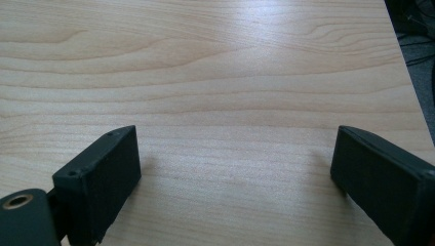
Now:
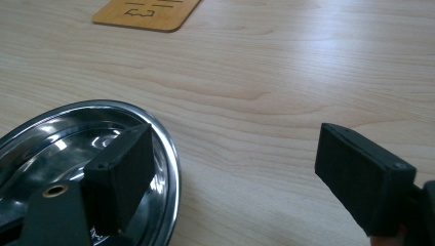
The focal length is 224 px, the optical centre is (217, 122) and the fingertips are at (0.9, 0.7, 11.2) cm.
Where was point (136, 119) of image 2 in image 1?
out of view
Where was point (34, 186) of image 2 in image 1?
out of view
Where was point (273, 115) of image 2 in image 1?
[83, 59]
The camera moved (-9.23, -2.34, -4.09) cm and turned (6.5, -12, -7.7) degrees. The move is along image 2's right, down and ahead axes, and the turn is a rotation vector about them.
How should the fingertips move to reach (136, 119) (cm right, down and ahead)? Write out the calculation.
Match in image 1: out of view, so can't triangulate
Depth ≈ 14.6 cm
Right of the camera = (x - centre x) * depth / focal length = (136 - 217) * 14.6 / 224 = -5.3 cm
Down from the camera = (y - centre y) * depth / focal length = (119 - 122) * 14.6 / 224 = -0.2 cm
Offset = (right, down, depth) - fingertips = (-5.3, -0.2, 14.6) - (0.9, 0.7, 11.2) = (-6.2, -0.9, 3.4) cm
Between the fingers? no
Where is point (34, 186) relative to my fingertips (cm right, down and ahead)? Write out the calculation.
Match in image 1: out of view, so can't triangulate
Depth ≈ 15.7 cm
Right of the camera ≈ -13.0 cm
Down from the camera ≈ 4.5 cm
Offset = (right, down, depth) - fingertips = (-13.0, 4.5, 15.7) - (0.9, 0.7, 11.2) = (-13.9, 3.8, 4.5) cm
Between the fingers? no
